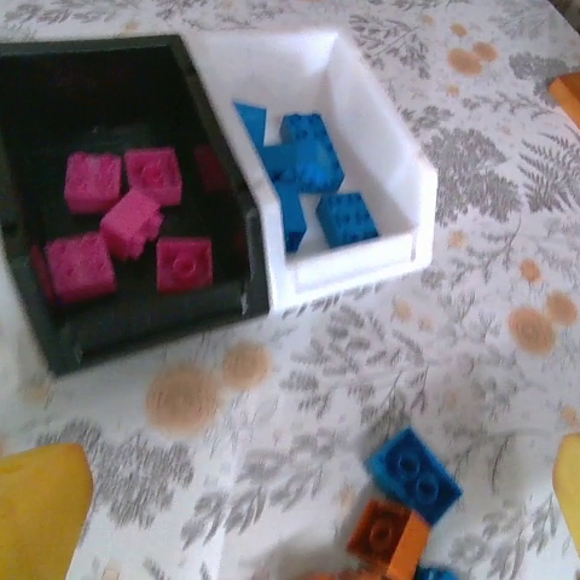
If this photo were mirrored horizontally, would the magenta brick near (183, 268) appear to the left or right of the orange-brown brick near (389, 538)?
=> Right
Would the magenta-pink lego near (81, 268) appear on the right or left if this photo were shown unmirrored?
=> Left
Would the magenta-pink lego near (81, 268) have a bigger row number than the orange-brown brick near (389, 538) in an image array where row 0 is the top?
=> No
If the robot visits the orange-brown brick near (389, 538) first and then the magenta brick near (183, 268), which way does it travel between them, left or right?
=> Left
Reading the photo as a north-up map, which of the orange-brown brick near (389, 538) or the magenta brick near (183, 268) would you reach first when walking in from its southern edge?
=> The orange-brown brick
